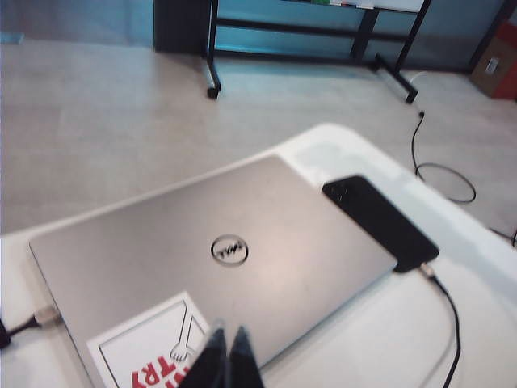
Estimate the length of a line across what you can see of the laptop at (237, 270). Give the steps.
Real size ≈ 32.6 cm
Edge pixels: (68, 329), (359, 228)
Apparent size = sqrt((359 - 68)^2 + (329 - 228)^2) = 308 px
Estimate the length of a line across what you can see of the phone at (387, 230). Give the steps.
Real size ≈ 15.8 cm
Edge pixels: (338, 180), (421, 264)
Apparent size = sqrt((421 - 338)^2 + (264 - 180)^2) = 118 px
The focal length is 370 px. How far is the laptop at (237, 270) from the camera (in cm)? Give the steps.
Depth = focal length * real size / apparent size = 370 * 32.6 / 308 = 39.2 cm
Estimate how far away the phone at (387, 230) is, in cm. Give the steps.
Depth = focal length * real size / apparent size = 370 * 15.8 / 118 = 49.5 cm
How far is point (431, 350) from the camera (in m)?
0.374
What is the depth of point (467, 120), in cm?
240.5
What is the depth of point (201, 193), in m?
0.447
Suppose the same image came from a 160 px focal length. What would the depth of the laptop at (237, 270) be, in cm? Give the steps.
Depth = focal length * real size / apparent size = 160 * 32.6 / 308 = 16.9 cm
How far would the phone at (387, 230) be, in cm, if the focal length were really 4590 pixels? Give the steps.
Depth = focal length * real size / apparent size = 4590 * 15.8 / 118 = 614.6 cm
